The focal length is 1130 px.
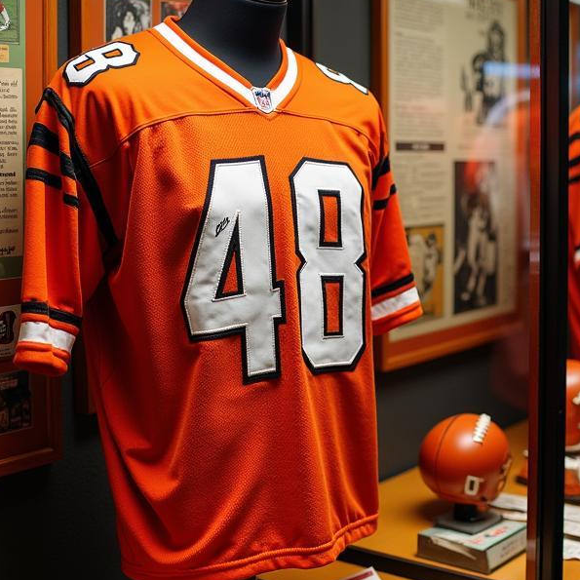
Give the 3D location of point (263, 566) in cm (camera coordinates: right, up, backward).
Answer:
(-3, -37, -149)

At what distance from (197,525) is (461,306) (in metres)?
1.29

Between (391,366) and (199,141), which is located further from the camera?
(391,366)

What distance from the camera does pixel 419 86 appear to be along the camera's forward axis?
2456 mm

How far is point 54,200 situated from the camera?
1.39 m

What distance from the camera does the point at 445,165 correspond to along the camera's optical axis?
8.31 ft

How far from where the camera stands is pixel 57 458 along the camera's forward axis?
1693mm

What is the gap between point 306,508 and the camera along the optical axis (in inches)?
59.7

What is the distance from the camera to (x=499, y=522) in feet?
6.91

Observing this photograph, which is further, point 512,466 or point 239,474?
point 512,466

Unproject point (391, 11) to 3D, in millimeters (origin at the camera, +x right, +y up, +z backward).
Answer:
(212, 581, -2369)

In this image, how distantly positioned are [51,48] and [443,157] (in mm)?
1120

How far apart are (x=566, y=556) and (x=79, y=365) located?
0.95 metres

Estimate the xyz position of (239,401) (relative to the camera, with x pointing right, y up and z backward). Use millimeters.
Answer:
(-66, -144, -1466)

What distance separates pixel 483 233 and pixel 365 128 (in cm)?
102

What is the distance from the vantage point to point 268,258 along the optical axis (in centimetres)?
149

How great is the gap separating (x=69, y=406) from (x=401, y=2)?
3.82 ft

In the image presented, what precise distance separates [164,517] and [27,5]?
2.43ft

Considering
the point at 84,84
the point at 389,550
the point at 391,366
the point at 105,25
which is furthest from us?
the point at 391,366

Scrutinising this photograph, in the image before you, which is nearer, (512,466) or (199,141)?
(199,141)

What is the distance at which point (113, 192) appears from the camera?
1.44 m

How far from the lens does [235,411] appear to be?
1.46 metres

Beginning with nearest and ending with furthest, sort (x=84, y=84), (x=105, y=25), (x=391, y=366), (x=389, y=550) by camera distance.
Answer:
1. (x=84, y=84)
2. (x=105, y=25)
3. (x=389, y=550)
4. (x=391, y=366)
